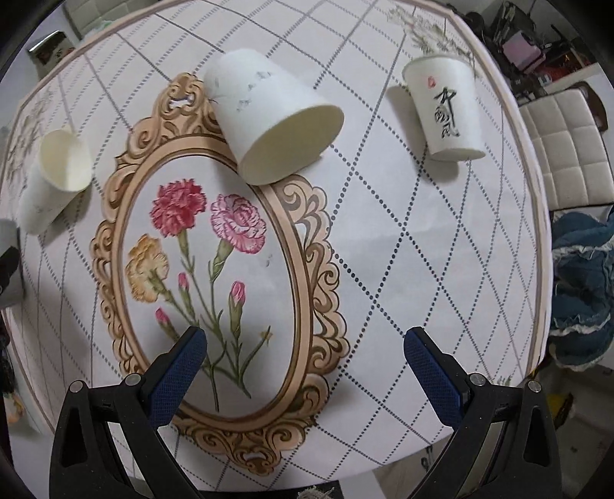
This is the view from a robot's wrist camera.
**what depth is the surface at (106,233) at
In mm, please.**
Roughly 151 millimeters

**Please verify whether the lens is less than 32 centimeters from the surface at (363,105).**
Yes

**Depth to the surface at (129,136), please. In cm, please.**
Roughly 14.8 centimeters

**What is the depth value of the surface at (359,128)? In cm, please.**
Roughly 17.2 centimeters

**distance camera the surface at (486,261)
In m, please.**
Roughly 0.195 meters

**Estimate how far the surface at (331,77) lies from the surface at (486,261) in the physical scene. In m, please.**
Roughly 0.238 meters

